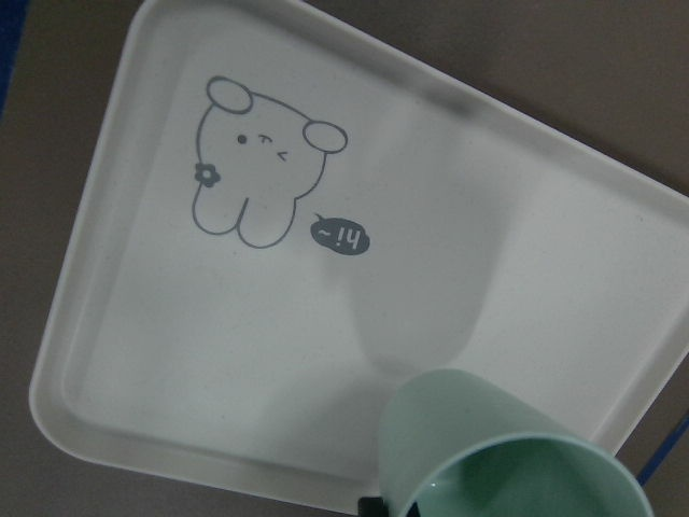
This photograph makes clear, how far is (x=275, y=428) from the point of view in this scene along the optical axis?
25.6 cm

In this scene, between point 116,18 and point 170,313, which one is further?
point 170,313

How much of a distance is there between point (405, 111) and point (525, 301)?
11.7cm

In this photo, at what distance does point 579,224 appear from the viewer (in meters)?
0.242

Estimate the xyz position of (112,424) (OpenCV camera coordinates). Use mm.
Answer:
(-112, 81, 240)

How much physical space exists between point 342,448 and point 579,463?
12.9 cm

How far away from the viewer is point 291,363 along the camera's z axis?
244mm

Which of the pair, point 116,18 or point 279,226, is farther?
point 279,226

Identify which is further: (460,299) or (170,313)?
(460,299)

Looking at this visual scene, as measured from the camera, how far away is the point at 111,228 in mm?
204

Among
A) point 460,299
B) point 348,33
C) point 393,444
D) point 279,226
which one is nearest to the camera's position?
point 393,444

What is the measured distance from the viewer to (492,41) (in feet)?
0.669

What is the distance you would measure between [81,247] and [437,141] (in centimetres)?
15.5

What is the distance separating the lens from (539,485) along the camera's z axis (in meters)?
0.181

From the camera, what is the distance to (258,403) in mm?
249

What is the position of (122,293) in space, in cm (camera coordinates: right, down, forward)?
(-9.6, 1.6, 21.5)

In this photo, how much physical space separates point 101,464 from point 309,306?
0.436ft

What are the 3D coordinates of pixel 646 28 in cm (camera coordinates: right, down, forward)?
(13.0, -9.8, 21.3)

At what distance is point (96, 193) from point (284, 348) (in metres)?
0.107

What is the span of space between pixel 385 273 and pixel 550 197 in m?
0.085

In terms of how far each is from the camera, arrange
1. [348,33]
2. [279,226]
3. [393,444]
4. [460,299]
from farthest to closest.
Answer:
[460,299], [279,226], [348,33], [393,444]

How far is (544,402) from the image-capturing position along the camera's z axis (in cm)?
28.2

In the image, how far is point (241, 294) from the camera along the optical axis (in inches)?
8.88
